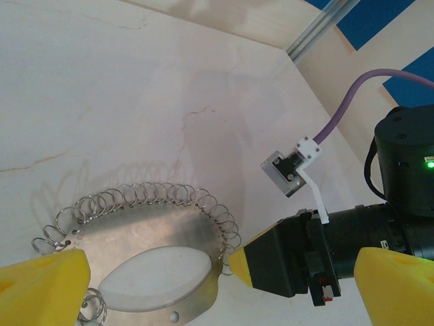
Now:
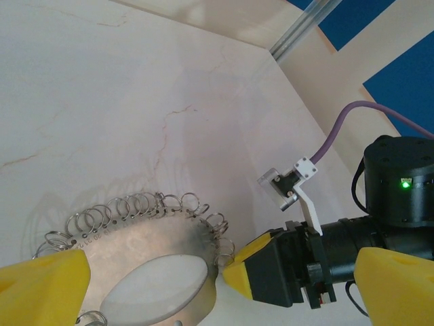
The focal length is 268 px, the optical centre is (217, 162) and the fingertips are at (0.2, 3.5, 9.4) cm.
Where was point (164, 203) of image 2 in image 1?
[173, 195]
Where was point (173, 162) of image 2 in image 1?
[191, 162]
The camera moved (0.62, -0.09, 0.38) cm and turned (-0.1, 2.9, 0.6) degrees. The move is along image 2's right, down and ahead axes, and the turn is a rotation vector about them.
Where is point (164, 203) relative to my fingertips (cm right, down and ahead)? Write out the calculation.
Match in image 1: (173, 195)
Lens distortion: small
With the camera's turn undone = (173, 195) rotated by (0.1, -2.9, -0.6) degrees = (159, 195)
Disparity in y = 195 − 203 = -8 px, too small to triangulate
Estimated depth ≈ 29.2 cm
Right of the camera = (x − centre x) × depth / focal length = (164 − 217) × 29.2 / 268 = -5.8 cm
Down from the camera = (y − centre y) × depth / focal length = (203 − 162) × 29.2 / 268 = 4.5 cm
Offset = (right, down, depth) − fingertips = (-5.8, 4.5, 29.2) − (0.2, 3.5, 9.4) = (-6.0, 1.0, 19.8) cm
Between the fingers? no
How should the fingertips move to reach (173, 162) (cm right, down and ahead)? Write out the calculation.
Match in image 1: (191, 162)
Lens distortion: small
With the camera's turn undone = (191, 162) rotated by (0.1, -2.9, -0.6) degrees = (177, 162)
Disparity in x = 177 − 173 = 4 px, too small to triangulate
Estimated depth ≈ 33.2 cm
Right of the camera = (x − centre x) × depth / focal length = (173 − 217) × 33.2 / 268 = -5.5 cm
Down from the camera = (y − centre y) × depth / focal length = (162 − 162) × 33.2 / 268 = 0.0 cm
Offset = (right, down, depth) − fingertips = (-5.5, 0.0, 33.2) − (0.2, 3.5, 9.4) = (-5.7, -3.5, 23.8) cm
Between the fingers? no
